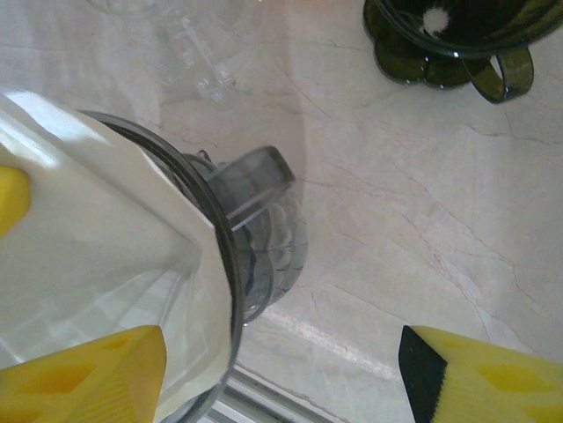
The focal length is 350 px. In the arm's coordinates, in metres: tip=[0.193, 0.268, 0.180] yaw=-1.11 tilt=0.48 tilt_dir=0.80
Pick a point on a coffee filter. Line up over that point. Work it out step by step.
Coffee filter: pixel (88, 238)
Spot straight below the gripper: (319, 256)
Gap right in the image ≈ -0.068 m
Gap up in the image ≈ 0.027 m
Image right, in the arm's axes = (cos(yaw), sin(yaw)) = (cos(-1.11), sin(-1.11)) = (0.445, -0.896)
Image up, in the arm's axes = (-sin(yaw), cos(yaw)) = (0.896, 0.445)
Move = gap right × image right + gap up × image up = -0.068 × (0.445, -0.896) + 0.027 × (0.896, 0.445) = (-0.006, 0.073) m
Target = tip + move = (0.193, 0.268) + (-0.006, 0.073) = (0.187, 0.341) m
Distance to move = √((-0.006)² + 0.073²) = 0.073 m
Lined up to begin with (within 0.02 m)? 0.073 ≥ 0.02, so no
